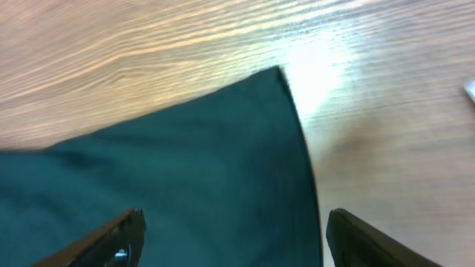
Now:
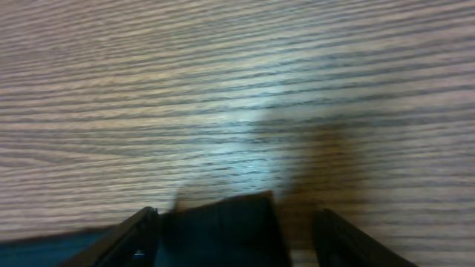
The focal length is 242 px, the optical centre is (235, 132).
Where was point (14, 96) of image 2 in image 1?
[128, 35]
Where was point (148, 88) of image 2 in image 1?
[207, 17]
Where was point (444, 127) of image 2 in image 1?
[381, 13]
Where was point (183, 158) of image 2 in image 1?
[232, 55]
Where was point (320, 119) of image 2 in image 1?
[308, 20]
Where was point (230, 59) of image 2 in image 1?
out of view
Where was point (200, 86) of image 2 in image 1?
[238, 11]
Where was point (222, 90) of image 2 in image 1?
[250, 11]
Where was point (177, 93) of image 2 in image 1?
[224, 18]
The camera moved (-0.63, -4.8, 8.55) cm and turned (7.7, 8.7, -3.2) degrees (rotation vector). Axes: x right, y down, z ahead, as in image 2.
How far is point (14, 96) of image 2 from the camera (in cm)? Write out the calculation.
In image 1: (128, 35)
Lens distortion: small
Corrected for the turn = (128, 35) rotated by (-7.7, -8.7, 3.2) degrees = (92, 58)
Disparity in x = 92 - 14 = 78 px
Pixels from centre = 92 - 235 = -143 px
Depth = (focal length * move right - pixels from centre * move ahead) / disparity = (242 * (-0.63) - (-143) * 8.55) / 78 = (-152.46 - (-1222.65)) / 78 = 1070.19 / 78 = 13.7 cm
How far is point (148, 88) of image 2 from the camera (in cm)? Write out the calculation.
In image 1: (207, 17)
Lens distortion: small
Corrected for the turn = (207, 17) rotated by (-7.7, -8.7, 3.2) degrees = (177, 50)
Disparity in y = 50 - 88 = -38 px
Pixels from centre = 50 - 132 = -82 px
Depth = (focal length * move down - pixels from centre * move ahead) / disparity = (242 * (-4.8) - (-82) * 8.55) / (-38) = (-1161.6 - (-701.1)) / (-38) = -460.5 / (-38) = 12.1 cm
